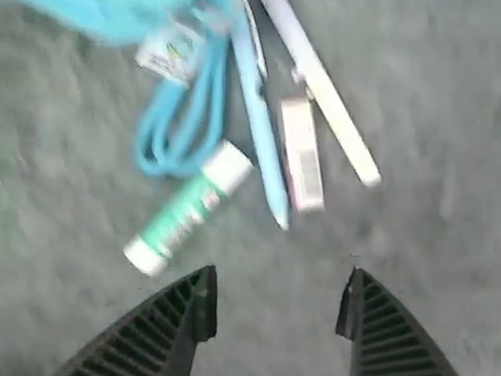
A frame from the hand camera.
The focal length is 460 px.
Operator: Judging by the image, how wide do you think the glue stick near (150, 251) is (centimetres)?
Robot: 1.9cm, roughly.
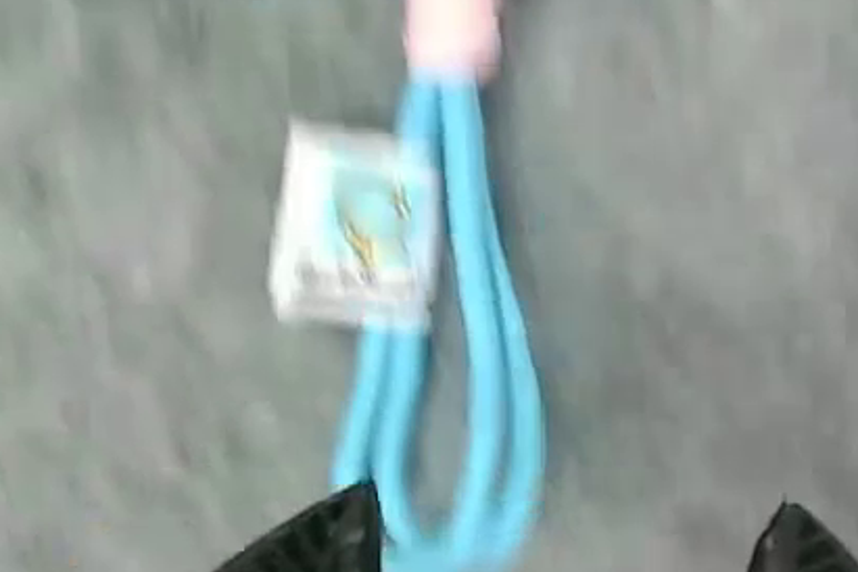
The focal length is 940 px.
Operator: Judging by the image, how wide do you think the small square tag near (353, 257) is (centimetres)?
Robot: 2.9cm, roughly.
